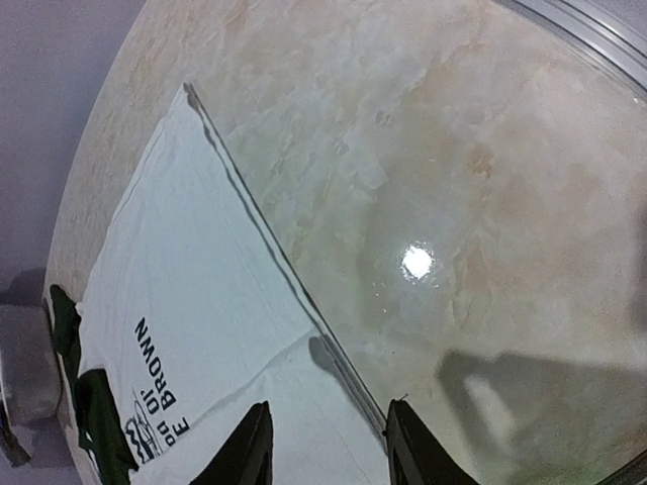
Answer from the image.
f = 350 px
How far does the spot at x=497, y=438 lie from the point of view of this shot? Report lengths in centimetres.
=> 13 centimetres
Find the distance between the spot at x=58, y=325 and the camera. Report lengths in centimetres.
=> 48 centimetres
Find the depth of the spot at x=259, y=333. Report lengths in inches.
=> 8 inches
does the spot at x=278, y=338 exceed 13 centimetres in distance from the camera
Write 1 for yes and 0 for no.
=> 1
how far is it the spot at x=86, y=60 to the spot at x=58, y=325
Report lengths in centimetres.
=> 47 centimetres
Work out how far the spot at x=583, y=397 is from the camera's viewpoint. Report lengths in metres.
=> 0.11 metres
